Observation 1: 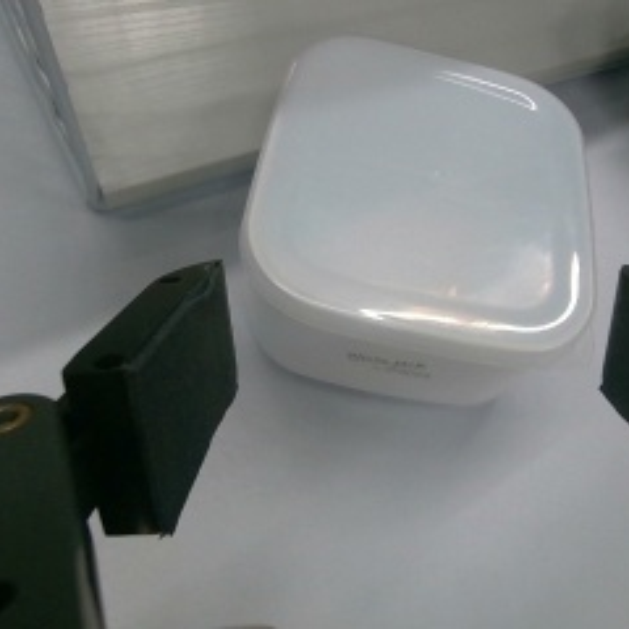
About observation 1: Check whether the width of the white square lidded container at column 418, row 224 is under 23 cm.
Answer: yes
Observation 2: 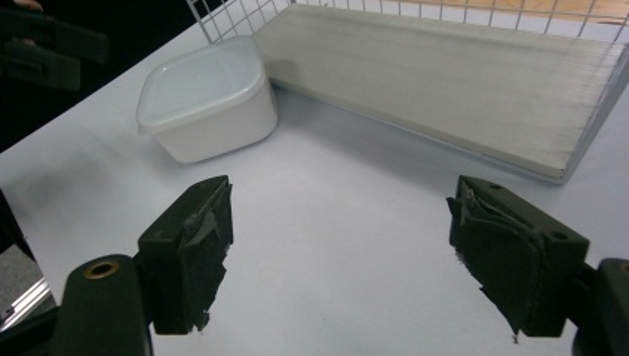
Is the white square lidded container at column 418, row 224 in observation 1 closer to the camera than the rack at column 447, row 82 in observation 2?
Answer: yes
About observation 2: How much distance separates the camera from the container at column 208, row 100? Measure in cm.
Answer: around 27.7 cm
